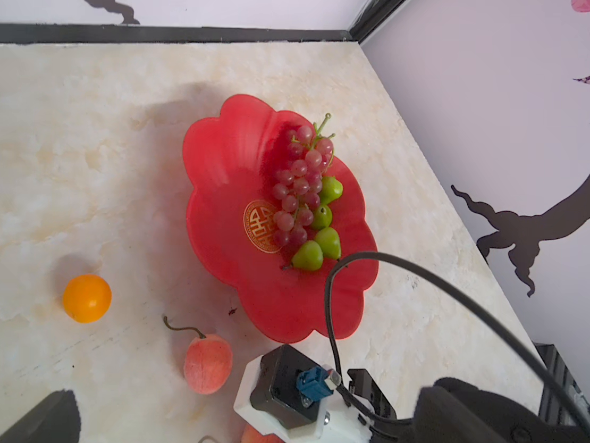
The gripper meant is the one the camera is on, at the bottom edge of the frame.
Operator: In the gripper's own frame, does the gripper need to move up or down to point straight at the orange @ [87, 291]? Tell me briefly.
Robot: Go down.
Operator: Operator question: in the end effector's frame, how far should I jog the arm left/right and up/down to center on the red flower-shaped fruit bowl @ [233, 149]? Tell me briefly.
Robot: You'd move 0.007 metres to the left and 0.037 metres down.
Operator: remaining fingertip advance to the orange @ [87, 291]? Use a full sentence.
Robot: The gripper's remaining advance to be level with the orange @ [87, 291] is 0.139 metres.
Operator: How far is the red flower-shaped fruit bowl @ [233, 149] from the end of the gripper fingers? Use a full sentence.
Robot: Measured from the fingertips, the red flower-shaped fruit bowl is 0.325 metres away.
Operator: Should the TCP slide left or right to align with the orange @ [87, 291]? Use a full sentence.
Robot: Aligning the TCP with the orange @ [87, 291] requires a shift to the left.
